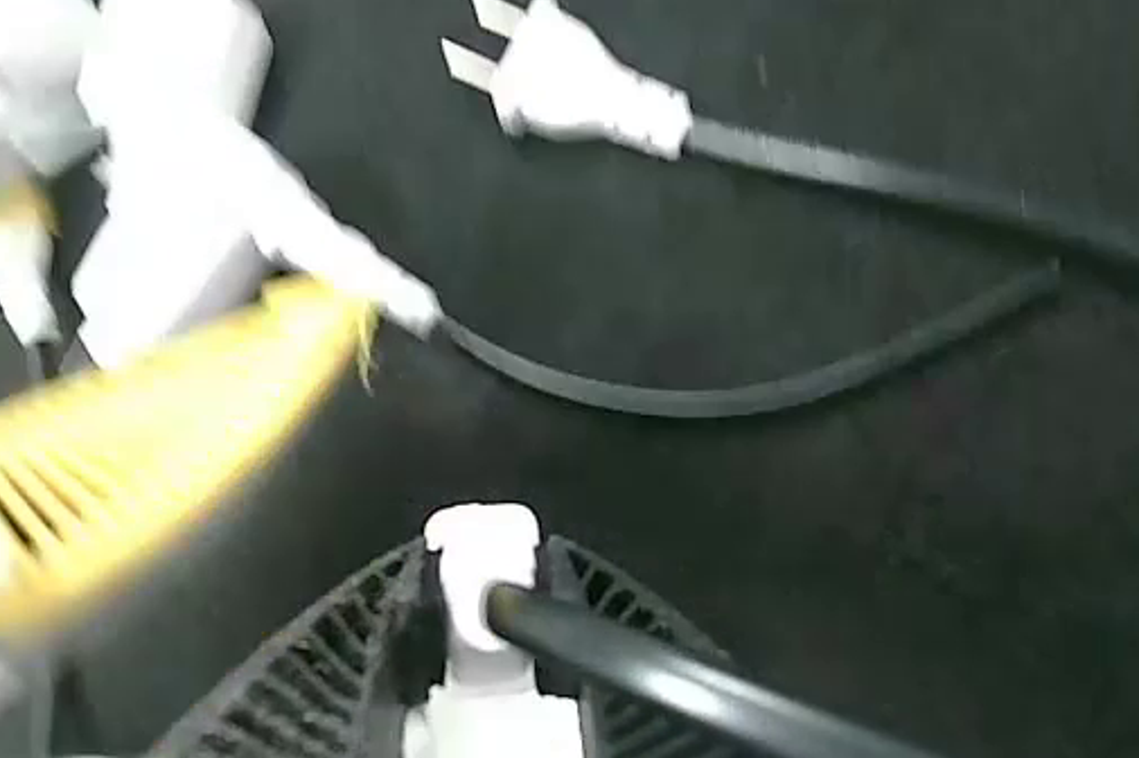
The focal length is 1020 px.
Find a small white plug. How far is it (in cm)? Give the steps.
Position in the image: (558, 84)
Opposite edges: (531, 131), (599, 38)
Size in the image = √((599 - 531)² + (131 - 38)²) = 115 px
Physical size ≈ 2.3 cm
Distance from the camera = focal length · physical size / size in the image = 1020 · 2.3 / 115 = 20.4 cm
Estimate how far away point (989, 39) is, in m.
0.20
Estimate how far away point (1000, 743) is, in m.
0.18
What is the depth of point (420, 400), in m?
0.22
